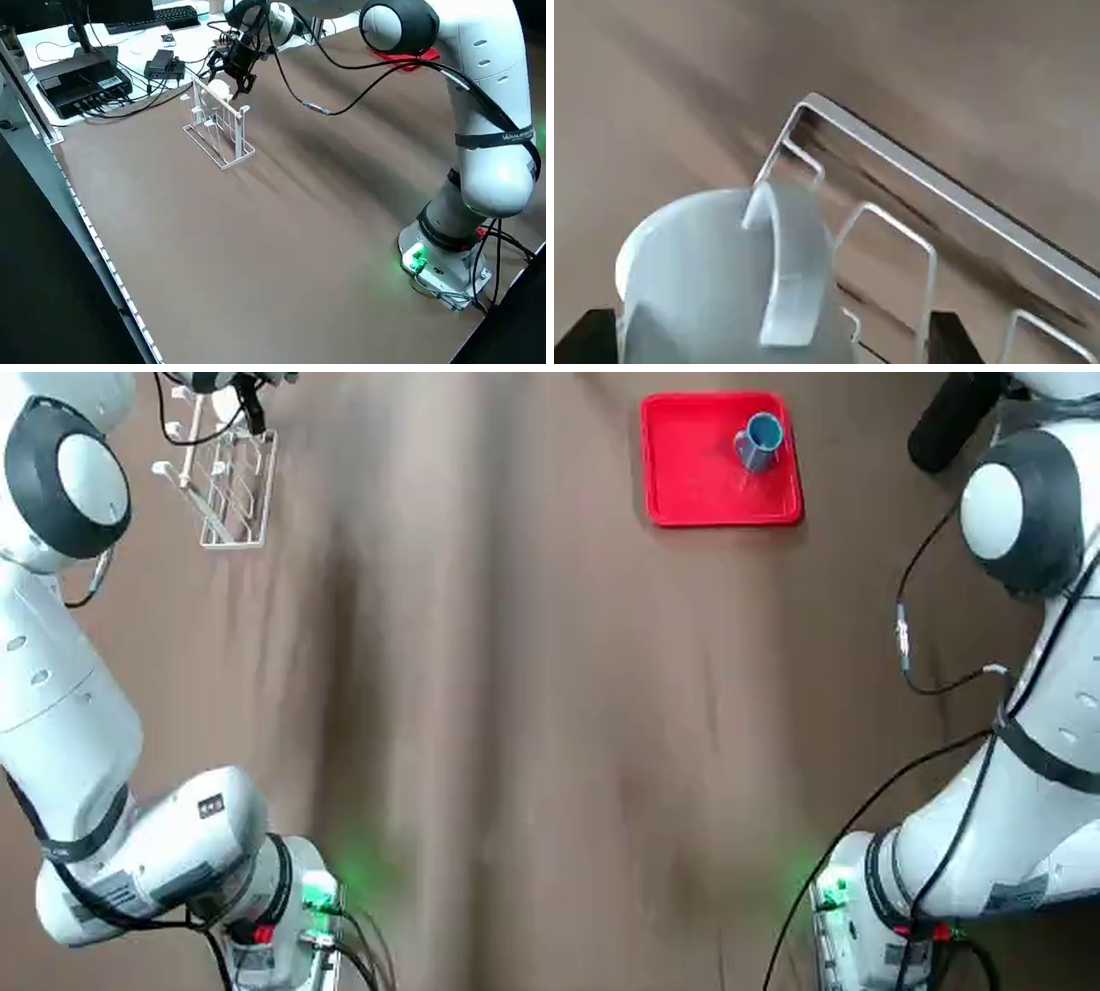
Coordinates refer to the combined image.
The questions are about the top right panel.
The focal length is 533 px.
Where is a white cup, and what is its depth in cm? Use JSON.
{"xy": [742, 337], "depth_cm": 12.3}
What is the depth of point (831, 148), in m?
0.262
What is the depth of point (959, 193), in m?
0.242
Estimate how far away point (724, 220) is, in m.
0.149
